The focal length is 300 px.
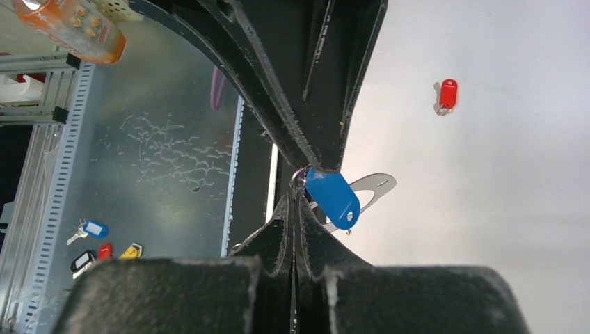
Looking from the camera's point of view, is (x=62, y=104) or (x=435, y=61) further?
(x=62, y=104)

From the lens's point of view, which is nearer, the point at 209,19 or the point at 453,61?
the point at 209,19

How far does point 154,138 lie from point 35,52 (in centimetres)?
36.8

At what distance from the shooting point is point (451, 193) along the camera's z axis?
1.392ft

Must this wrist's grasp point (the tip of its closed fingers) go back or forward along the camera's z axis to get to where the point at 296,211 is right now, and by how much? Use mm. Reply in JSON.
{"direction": "back", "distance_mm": 30}

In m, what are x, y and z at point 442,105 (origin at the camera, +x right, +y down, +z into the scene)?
(0.216, -0.092, 0.444)

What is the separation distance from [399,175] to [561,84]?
259 mm

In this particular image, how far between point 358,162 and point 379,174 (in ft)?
0.119

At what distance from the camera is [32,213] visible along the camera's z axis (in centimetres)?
57.1

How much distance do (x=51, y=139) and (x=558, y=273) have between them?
2.879 feet

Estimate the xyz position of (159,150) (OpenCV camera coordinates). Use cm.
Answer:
(-24.8, -2.9, 53.7)

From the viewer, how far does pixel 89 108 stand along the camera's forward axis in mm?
595

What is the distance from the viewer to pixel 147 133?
1.806 feet

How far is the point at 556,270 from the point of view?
37.9 cm

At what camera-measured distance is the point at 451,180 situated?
42.8cm

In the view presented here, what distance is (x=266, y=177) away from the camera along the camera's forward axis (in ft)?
1.588

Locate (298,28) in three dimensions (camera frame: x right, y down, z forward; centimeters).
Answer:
(0.0, -5.3, 11.4)

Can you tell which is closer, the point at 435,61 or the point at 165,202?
the point at 435,61

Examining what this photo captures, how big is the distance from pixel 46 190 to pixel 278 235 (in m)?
0.682

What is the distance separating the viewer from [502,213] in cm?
40.5

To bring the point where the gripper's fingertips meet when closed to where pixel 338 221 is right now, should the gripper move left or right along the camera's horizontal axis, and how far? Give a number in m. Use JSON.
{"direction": "right", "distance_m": 0.025}

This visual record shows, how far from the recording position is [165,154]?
533 mm

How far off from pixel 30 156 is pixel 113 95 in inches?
8.42

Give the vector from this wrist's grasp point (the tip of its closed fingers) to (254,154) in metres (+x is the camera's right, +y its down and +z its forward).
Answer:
(-0.070, -0.038, 0.347)

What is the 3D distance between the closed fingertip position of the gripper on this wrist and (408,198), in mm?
331

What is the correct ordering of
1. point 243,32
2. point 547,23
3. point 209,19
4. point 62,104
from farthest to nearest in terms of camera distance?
point 62,104
point 547,23
point 209,19
point 243,32

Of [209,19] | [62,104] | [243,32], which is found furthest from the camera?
[62,104]
